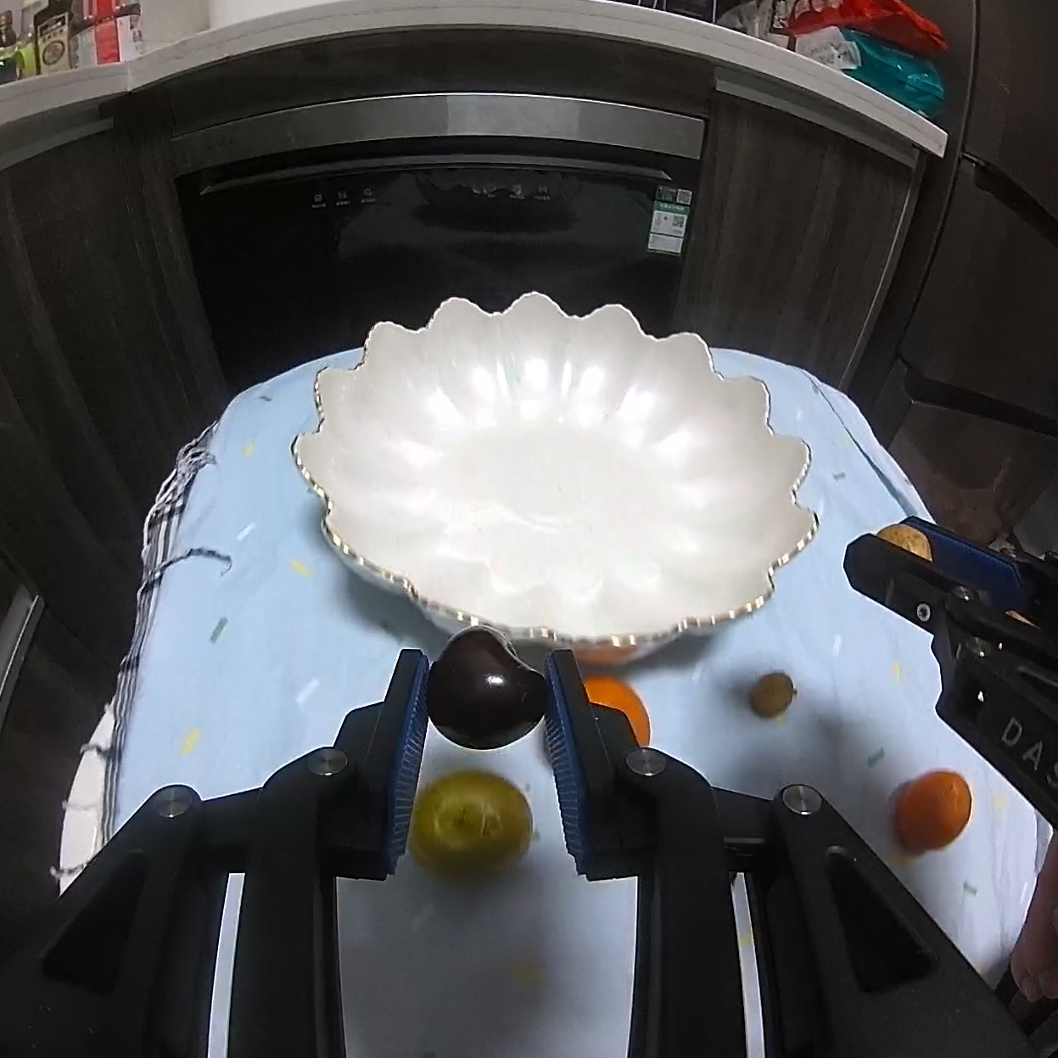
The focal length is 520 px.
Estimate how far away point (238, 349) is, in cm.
59.2
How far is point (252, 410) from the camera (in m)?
0.365
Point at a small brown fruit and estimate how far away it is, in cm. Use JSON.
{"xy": [772, 694], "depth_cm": 21.4}
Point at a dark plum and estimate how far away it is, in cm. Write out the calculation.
Location: (488, 700)
Opposite edges: (439, 655), (525, 736)
Span in pixels = √((525 - 439)² + (736 - 655)²) = 118 px
Physical span ≈ 2.7 cm
Depth = focal length × physical span / span in pixels = 520 × 2.7 / 118 = 11.9 cm
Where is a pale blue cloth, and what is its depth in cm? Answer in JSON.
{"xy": [254, 635], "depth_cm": 24.6}
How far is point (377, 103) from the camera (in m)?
0.375
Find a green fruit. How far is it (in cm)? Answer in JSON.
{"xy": [471, 821], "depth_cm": 15.9}
